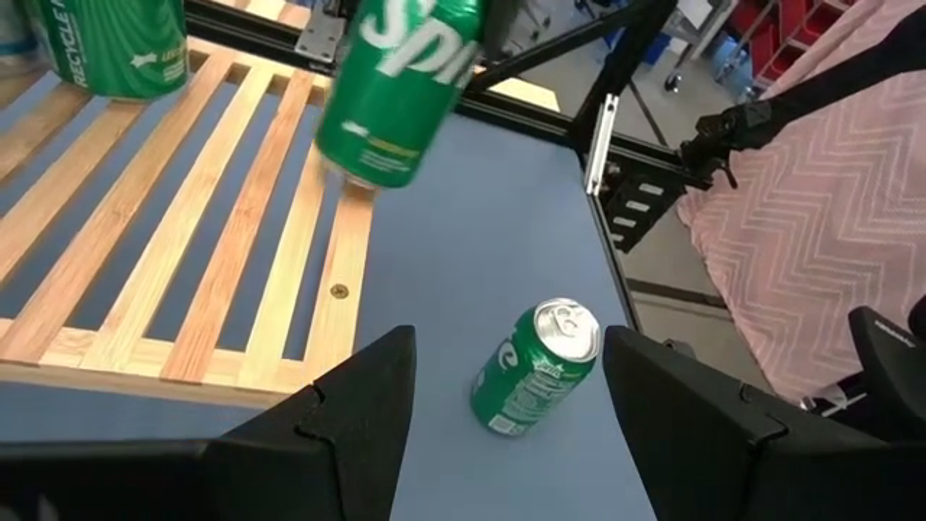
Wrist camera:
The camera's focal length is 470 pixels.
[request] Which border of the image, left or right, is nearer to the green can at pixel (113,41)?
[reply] Left
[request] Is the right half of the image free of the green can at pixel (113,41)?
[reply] Yes
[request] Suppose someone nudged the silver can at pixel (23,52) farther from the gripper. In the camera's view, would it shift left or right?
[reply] Left
